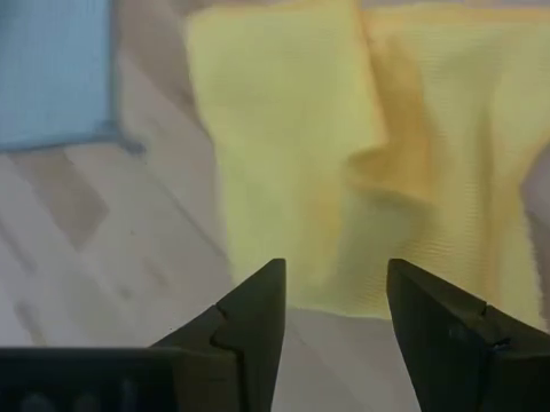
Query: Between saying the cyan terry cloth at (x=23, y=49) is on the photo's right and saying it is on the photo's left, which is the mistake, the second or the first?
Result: the first
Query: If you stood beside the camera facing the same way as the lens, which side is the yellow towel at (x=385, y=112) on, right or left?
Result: right
